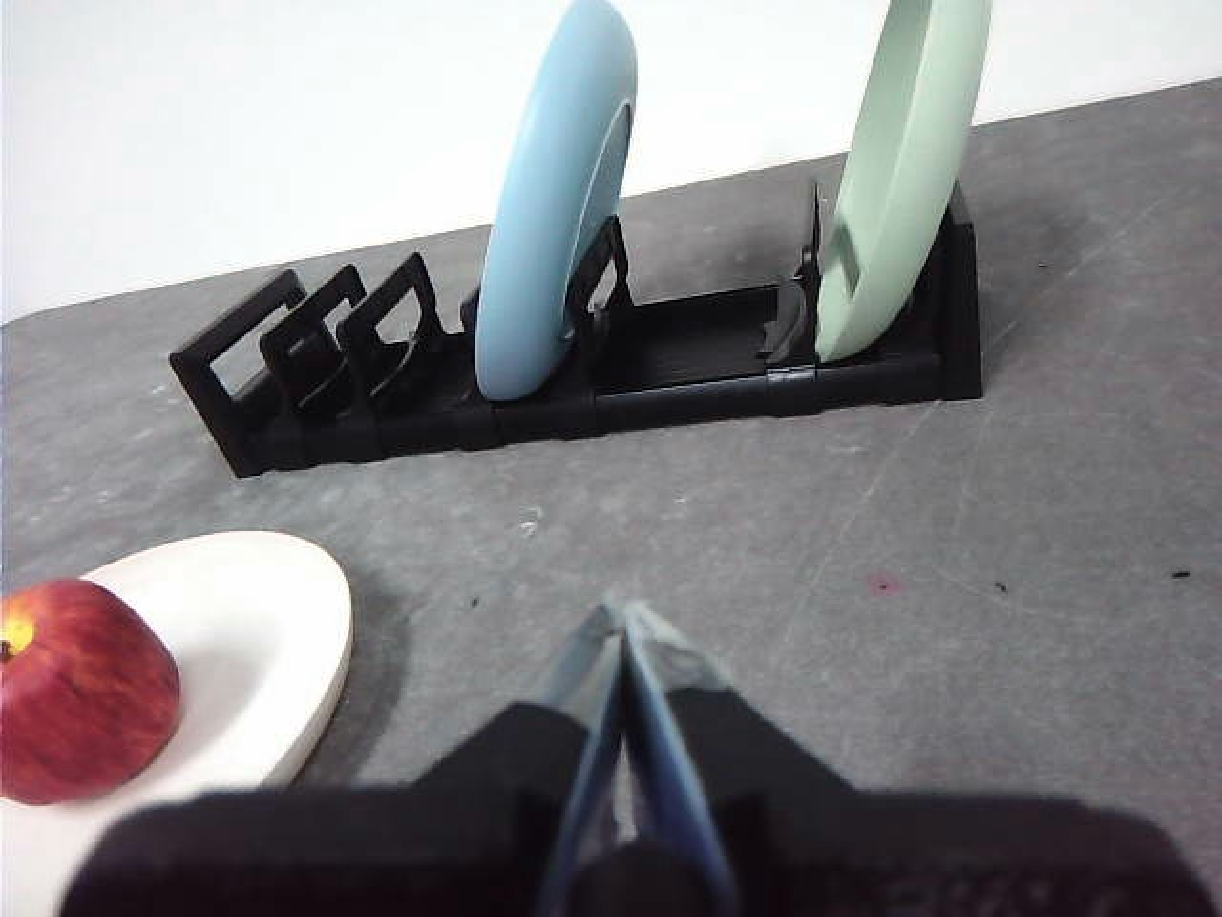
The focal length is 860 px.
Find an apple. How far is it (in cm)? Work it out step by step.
Position in the image: (77, 690)
Edges: (90, 581), (90, 797)
Apparent size = 797 - 581 = 216 px
Actual size ≈ 7.3 cm
Distance = focal length · actual size / apparent size = 860 · 7.3 / 216 = 29.1 cm
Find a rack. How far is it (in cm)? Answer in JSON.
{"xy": [631, 373], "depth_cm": 47.1}
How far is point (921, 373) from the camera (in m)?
0.378
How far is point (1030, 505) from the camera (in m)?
0.313
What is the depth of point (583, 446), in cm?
42.9
